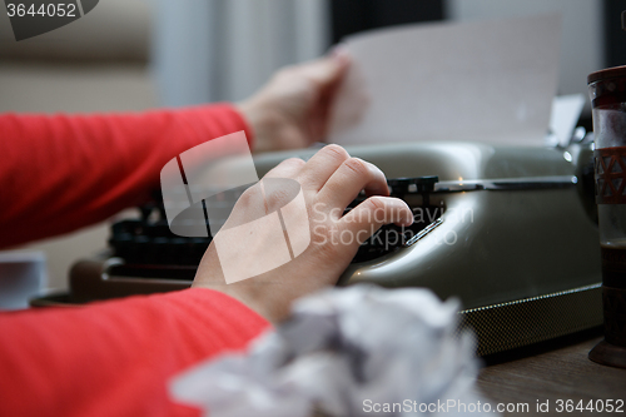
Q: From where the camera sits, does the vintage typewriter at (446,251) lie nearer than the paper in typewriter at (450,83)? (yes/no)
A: Yes
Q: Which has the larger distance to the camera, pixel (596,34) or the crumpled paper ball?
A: Of pixel (596,34) and the crumpled paper ball, the one with the larger depth is pixel (596,34).
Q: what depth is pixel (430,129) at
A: Seen from the camera, pixel (430,129) lies at a depth of 0.669m.
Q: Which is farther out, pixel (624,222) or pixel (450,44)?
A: Measured from the camera, the farther of pixel (624,222) and pixel (450,44) is pixel (450,44).
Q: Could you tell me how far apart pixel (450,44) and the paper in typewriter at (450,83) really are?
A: The straight-line distance between pixel (450,44) and the paper in typewriter at (450,83) is 0.032m.
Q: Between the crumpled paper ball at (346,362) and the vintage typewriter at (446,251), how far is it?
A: The crumpled paper ball at (346,362) lies at a distance from the vintage typewriter at (446,251) of about 0.165m.
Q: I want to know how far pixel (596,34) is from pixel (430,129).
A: Between pixel (596,34) and pixel (430,129), the distance is 0.267m.
